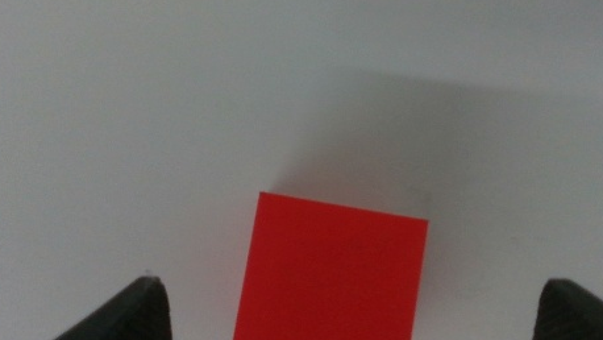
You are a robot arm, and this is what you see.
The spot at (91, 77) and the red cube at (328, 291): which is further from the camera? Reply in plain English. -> I think the spot at (91, 77).
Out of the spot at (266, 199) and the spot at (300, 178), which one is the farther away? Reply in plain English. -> the spot at (300, 178)
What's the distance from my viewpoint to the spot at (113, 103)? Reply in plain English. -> I'd say 0.215 m.
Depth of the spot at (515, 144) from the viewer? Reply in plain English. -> Roughly 0.222 m from the viewpoint.
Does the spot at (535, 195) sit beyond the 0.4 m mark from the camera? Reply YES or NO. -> NO.
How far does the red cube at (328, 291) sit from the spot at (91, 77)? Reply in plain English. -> Just about 0.116 m.
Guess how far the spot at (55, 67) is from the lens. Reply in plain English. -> Roughly 0.215 m from the viewpoint.
